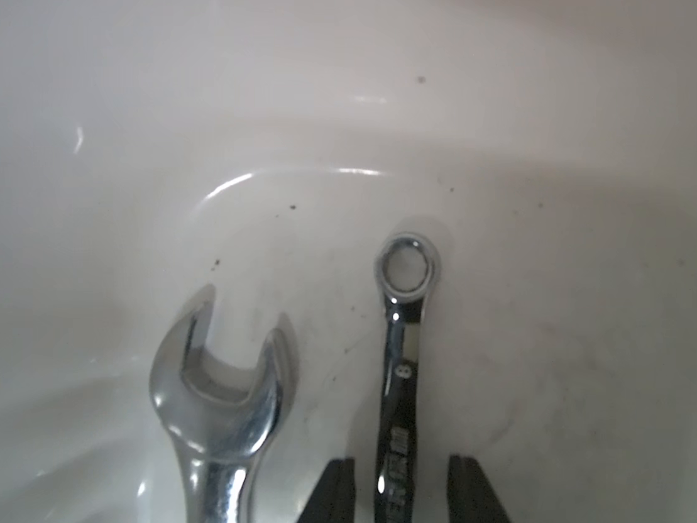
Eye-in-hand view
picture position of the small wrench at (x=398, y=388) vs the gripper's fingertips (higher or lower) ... higher
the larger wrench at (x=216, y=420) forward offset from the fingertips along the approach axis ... 0.8 centimetres
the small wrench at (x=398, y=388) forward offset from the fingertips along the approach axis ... 0.8 centimetres
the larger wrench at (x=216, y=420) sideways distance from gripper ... left 4.1 centimetres
